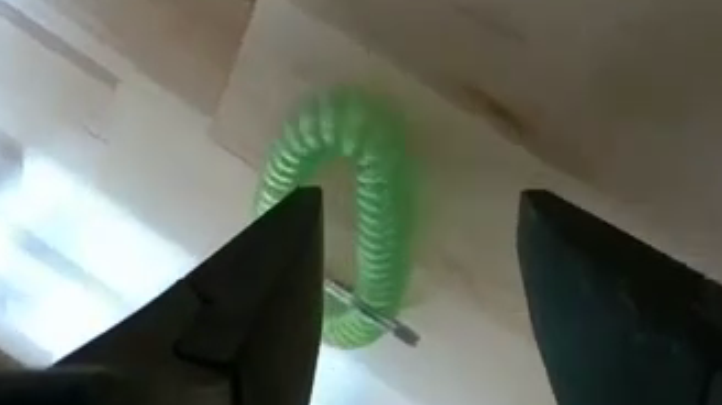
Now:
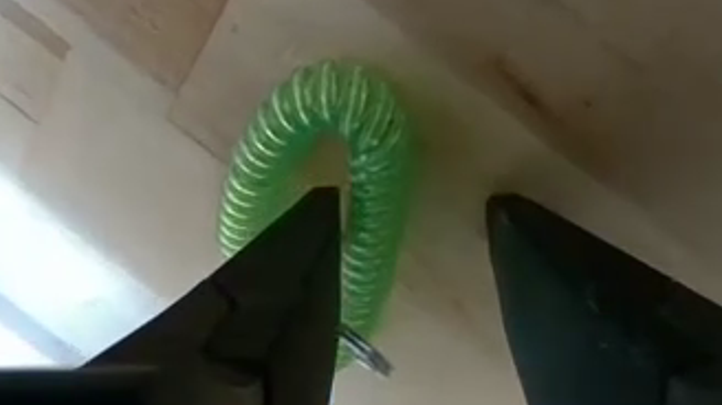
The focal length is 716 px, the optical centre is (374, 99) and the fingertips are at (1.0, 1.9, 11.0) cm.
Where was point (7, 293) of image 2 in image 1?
[98, 276]
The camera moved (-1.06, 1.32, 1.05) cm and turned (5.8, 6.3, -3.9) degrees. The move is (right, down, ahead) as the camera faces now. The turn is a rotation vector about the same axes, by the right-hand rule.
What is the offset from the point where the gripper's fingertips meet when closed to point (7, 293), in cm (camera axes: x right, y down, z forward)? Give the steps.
Match in image 1: (98, 276)
Lens distortion: small
Corrected for the turn = (98, 276) rotated by (-5.8, -6.3, 3.9) degrees = (-22, 343)
Disparity in y = 343 - 293 = 50 px
Pixels from centre = 343 - 99 = 244 px
Depth = (focal length × move down - pixels from centre × move ahead) / disparity = (716 × 1.32 - 244 × 1.05) / 50 = (945.12 - 256.2) / 50 = 688.92 / 50 = 13.8 cm
Right of the camera = (x - centre x) × depth / focal length = (7 - 374) × 13.8 / 716 = -7.1 cm
Down from the camera = (y - centre y) × depth / focal length = (293 - 99) × 13.8 / 716 = 3.7 cm
From the fingertips = (right, down, depth) - fingertips = (-7.1, 3.7, 13.8) - (1.0, 1.9, 11.0) = (-8.1, 1.8, 2.8) cm
Between the fingers? no
